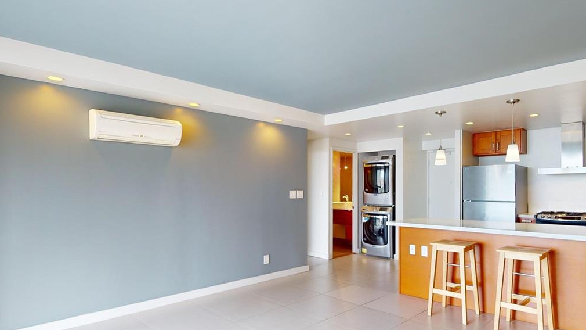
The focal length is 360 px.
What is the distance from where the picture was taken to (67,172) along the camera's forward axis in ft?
11.1

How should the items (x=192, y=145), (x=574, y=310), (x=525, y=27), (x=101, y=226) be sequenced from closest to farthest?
(x=525, y=27), (x=574, y=310), (x=101, y=226), (x=192, y=145)

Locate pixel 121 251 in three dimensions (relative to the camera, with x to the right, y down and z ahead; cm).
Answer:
(-164, 85, 362)

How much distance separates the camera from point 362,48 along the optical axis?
2831 mm

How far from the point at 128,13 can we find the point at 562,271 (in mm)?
3901

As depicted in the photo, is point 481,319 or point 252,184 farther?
point 252,184

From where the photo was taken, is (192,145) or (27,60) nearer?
(27,60)

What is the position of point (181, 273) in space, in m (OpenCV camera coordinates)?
(-1.20, 1.20, 3.98)

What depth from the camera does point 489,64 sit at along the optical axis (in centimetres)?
302

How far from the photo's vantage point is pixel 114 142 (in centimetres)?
365

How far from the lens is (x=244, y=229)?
14.9 ft

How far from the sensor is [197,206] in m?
4.16

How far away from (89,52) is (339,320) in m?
3.12

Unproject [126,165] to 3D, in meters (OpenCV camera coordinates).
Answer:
(-1.61, 0.02, 3.72)

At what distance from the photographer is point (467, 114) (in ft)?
13.8

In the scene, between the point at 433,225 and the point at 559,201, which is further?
the point at 559,201

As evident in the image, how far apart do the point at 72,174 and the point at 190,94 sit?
1298mm

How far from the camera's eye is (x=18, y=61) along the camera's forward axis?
2.97 meters

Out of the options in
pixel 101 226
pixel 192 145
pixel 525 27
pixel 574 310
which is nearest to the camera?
pixel 525 27

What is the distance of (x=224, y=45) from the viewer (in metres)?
2.89

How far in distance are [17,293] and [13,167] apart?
1026mm

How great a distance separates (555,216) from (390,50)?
352 cm

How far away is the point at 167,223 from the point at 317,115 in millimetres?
2486
